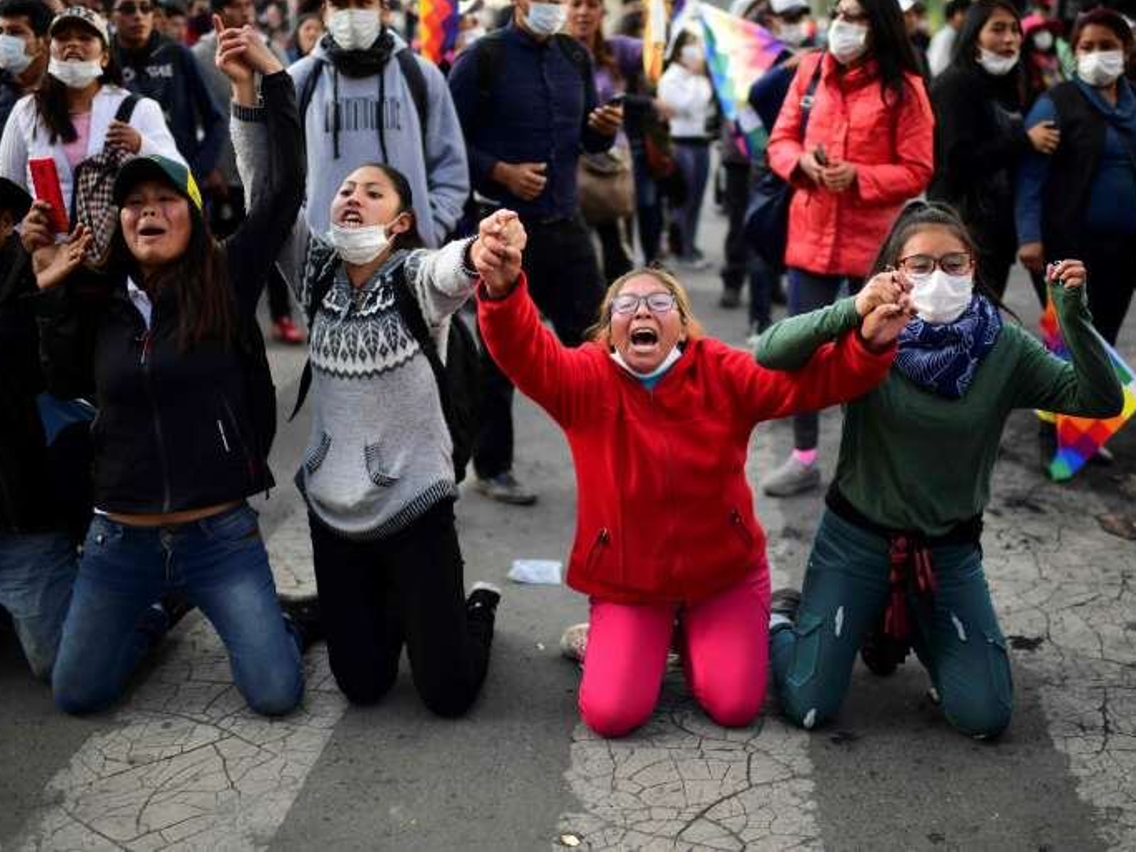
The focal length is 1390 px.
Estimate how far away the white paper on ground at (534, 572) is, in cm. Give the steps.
Edge pixels: (507, 573), (563, 575)
Actual size ≈ 20.9 cm
Size in pixels = √((563 − 507)² + (575 − 573)²) = 56 px
Distance = focal length × actual size ÷ size in pixels = 1390 × 20.9 ÷ 56 = 518.8 cm
